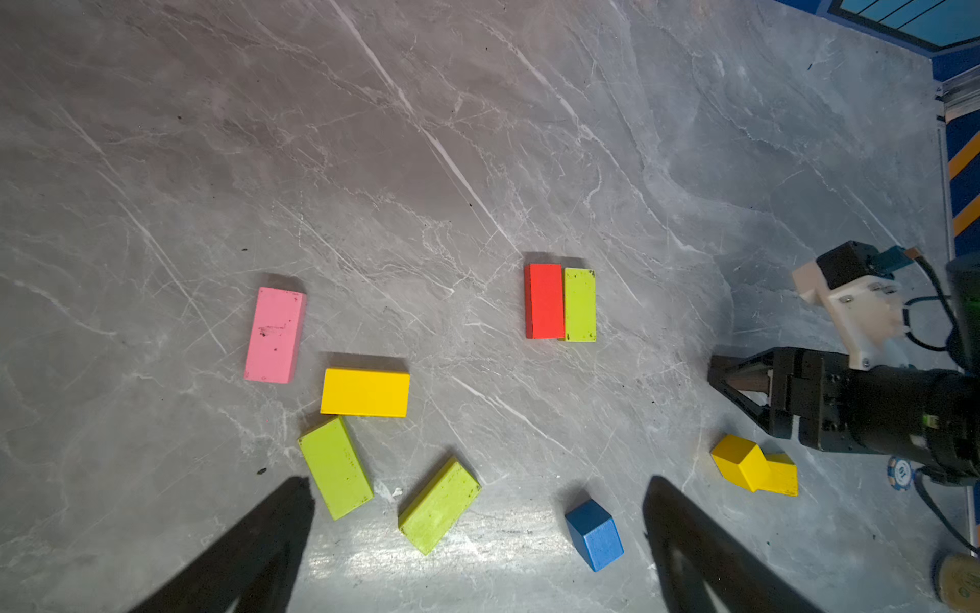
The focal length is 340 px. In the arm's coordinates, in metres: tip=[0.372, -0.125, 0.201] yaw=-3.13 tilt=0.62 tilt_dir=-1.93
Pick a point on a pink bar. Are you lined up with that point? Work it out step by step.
Pink bar: at (280, 309)
Spot straight below the gripper: (414, 396)
Gap right in the image ≈ -0.094 m
Gap up in the image ≈ 0.062 m
Image right, in the arm's axes = (cos(yaw), sin(yaw)) = (cos(-3.13), sin(-3.13)) = (-1.000, -0.012)
Image up, in the arm's axes = (-sin(yaw), cos(yaw)) = (0.012, -1.000)
Move = gap right × image right + gap up × image up = -0.094 × (-1.000, -0.012) + 0.062 × (0.012, -1.000) = (0.095, -0.061) m
Goal = tip + move = (0.372, -0.125) + (0.095, -0.061) = (0.467, -0.186) m
Length of the move = √(0.095² + (-0.061)²) = 0.113 m
Lined up (within 0.02 m)? 0.113 ≥ 0.02, so no
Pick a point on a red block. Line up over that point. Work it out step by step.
Red block: at (542, 275)
Spot straight below the gripper: (414, 396)
Gap right in the image ≈ 0.104 m
Gap up in the image ≈ 0.093 m
Image right, in the arm's axes = (cos(yaw), sin(yaw)) = (cos(-3.13), sin(-3.13)) = (-1.000, -0.012)
Image up, in the arm's axes = (-sin(yaw), cos(yaw)) = (0.012, -1.000)
Move = gap right × image right + gap up × image up = 0.104 × (-1.000, -0.012) + 0.093 × (0.012, -1.000) = (-0.103, -0.094) m
Goal = tip + move = (0.372, -0.125) + (-0.103, -0.094) = (0.269, -0.219) m
Length of the move = √((-0.103)² + (-0.094)²) = 0.139 m
Lined up before the move (within 0.02 m)? 0.139 ≥ 0.02, so no
